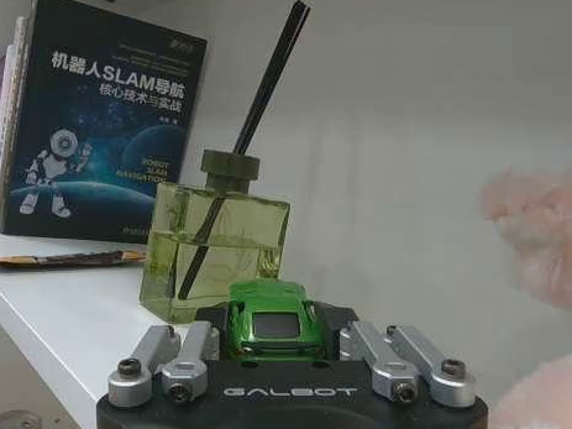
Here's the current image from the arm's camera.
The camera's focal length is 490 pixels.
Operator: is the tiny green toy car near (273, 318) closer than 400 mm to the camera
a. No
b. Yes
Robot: b. Yes
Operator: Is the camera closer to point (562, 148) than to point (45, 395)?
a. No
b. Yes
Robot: b. Yes
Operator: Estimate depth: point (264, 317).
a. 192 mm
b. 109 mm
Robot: a. 192 mm
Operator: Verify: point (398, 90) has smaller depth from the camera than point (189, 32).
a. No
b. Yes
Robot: b. Yes
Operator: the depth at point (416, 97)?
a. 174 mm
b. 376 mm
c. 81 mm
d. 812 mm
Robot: b. 376 mm
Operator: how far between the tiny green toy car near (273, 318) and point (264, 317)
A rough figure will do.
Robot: 3 mm
